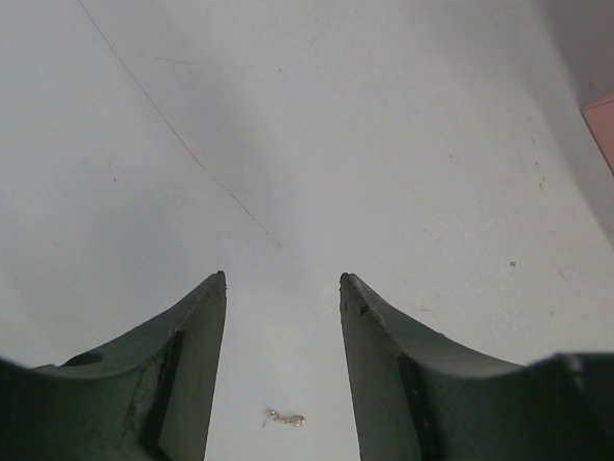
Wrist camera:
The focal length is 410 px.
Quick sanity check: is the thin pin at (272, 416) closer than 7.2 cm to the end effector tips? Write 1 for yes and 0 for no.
0
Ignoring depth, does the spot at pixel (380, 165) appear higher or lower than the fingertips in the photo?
higher
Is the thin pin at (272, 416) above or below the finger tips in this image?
below
